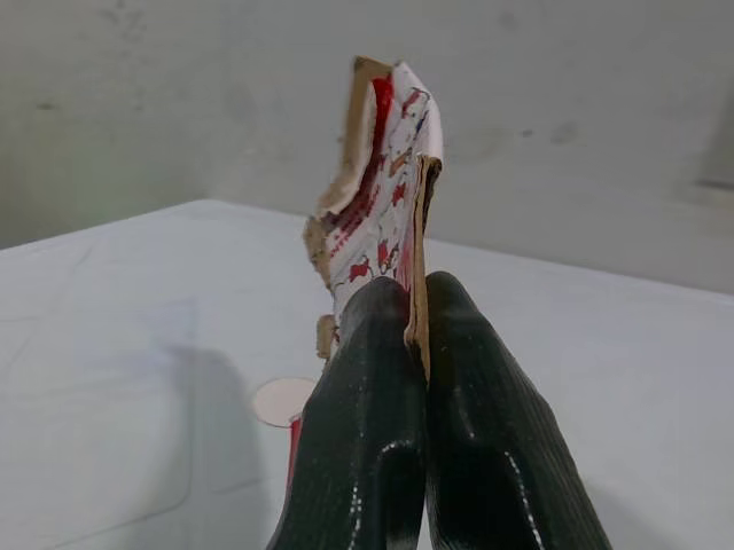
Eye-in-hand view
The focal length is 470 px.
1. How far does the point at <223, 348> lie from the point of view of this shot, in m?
0.341 metres.
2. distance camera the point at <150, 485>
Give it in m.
0.215 metres.
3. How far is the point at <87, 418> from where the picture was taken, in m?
0.259 metres.
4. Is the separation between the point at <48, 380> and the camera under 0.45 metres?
Yes.
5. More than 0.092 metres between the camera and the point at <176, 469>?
Yes.
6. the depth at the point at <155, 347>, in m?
0.336 metres.
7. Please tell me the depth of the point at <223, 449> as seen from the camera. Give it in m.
0.239 metres.
